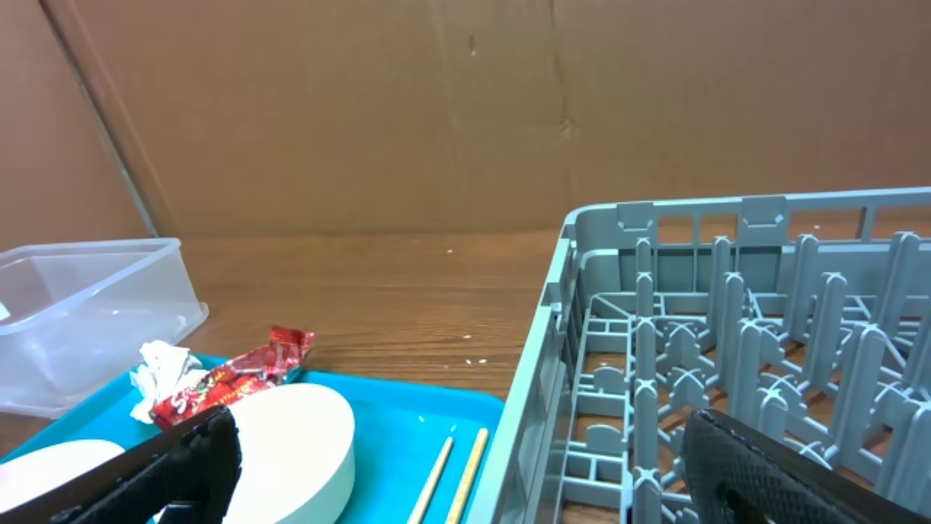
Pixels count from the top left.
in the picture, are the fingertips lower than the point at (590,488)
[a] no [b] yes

a

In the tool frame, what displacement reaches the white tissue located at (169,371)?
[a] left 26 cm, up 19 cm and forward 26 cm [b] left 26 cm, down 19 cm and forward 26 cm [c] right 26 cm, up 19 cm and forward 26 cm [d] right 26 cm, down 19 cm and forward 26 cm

b

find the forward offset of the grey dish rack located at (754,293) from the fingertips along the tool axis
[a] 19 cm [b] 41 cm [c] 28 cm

c

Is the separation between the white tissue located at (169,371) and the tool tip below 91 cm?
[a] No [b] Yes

b

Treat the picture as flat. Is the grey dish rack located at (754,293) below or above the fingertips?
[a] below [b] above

b

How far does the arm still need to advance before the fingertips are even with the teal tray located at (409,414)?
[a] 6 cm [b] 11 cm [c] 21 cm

c

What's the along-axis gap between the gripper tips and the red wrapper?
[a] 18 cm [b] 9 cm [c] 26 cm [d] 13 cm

c

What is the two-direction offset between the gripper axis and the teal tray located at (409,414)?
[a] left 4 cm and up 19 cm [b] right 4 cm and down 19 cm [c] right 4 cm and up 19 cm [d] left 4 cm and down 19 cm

d

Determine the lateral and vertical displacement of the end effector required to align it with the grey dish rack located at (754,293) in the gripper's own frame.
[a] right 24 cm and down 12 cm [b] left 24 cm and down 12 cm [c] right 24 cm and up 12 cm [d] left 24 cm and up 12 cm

a

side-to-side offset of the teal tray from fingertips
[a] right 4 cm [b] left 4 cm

b

